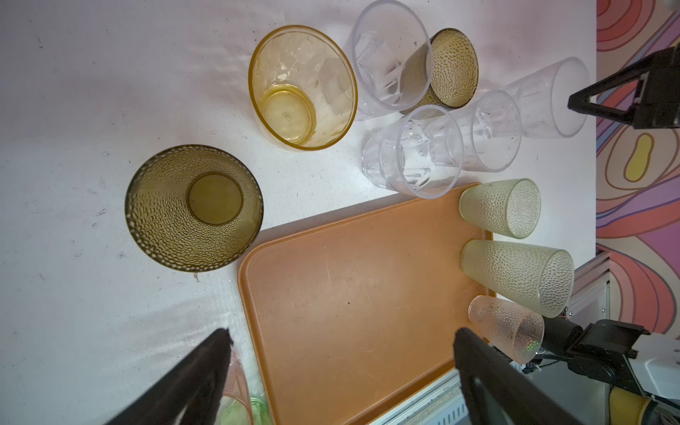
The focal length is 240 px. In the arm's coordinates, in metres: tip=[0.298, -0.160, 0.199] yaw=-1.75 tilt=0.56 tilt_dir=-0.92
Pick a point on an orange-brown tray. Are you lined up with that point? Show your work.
Orange-brown tray: pixel (357, 291)
Where the gripper would land: (274, 247)
Offset right in the image ~ 0.104 m
Offset up in the image ~ -0.062 m
Image right, in the arm's axes = (cos(yaw), sin(yaw)) = (cos(-1.75), sin(-1.75)) = (-0.178, -0.984)
Image up, in the arm's axes = (-sin(yaw), cos(yaw)) = (0.984, -0.178)
Move = offset right * image right + offset up * image up = 0.104 * (-0.178, -0.984) + (-0.062) * (0.984, -0.178) = (-0.080, -0.091) m
Goal = tip + move = (0.298, -0.160) + (-0.080, -0.091) = (0.218, -0.251) m
Length of the move = sqrt((-0.080)**2 + (-0.091)**2) = 0.121 m
Lined up (within 0.02 m)? 0.121 >= 0.02, so no
